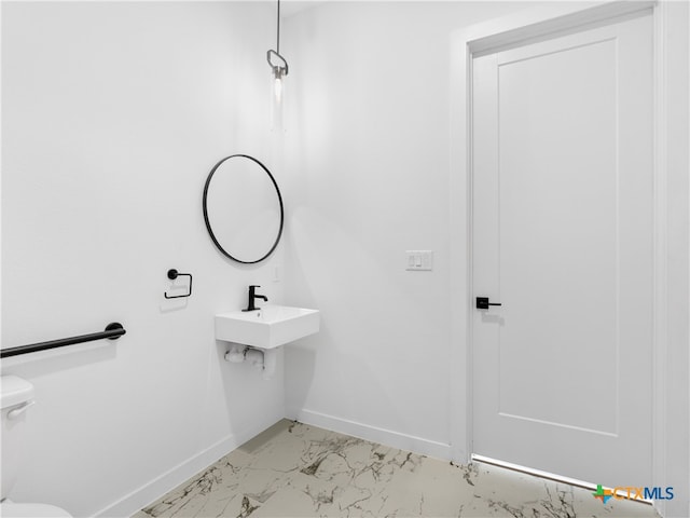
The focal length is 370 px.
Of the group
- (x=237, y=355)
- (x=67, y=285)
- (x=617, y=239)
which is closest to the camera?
(x=67, y=285)

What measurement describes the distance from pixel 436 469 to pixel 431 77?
206cm

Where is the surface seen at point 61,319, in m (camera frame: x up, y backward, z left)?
(-0.22, -1.32, 1.02)

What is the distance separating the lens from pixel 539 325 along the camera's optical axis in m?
1.81

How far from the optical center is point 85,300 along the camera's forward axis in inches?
54.8

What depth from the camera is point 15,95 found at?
1.20m

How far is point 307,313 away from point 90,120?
4.42 ft

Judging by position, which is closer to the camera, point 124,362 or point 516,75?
point 124,362

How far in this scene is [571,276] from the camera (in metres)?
1.75

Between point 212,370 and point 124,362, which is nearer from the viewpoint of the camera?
point 124,362

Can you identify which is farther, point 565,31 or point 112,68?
point 565,31

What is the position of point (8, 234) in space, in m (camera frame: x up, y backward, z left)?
(0.08, -1.18, 1.09)

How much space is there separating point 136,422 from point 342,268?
129cm

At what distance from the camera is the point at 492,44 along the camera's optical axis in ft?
6.19

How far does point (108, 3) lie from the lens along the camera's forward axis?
1446mm

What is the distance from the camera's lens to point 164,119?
65.7 inches

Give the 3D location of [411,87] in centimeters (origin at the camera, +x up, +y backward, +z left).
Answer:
(95, -203, -37)

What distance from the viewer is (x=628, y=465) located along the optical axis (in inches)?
65.2

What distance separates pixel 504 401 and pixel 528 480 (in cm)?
37

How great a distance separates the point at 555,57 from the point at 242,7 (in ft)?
5.58

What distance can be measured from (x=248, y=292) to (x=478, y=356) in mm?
1330

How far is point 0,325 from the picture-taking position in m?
1.17

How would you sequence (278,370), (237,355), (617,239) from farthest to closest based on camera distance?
1. (278,370)
2. (237,355)
3. (617,239)
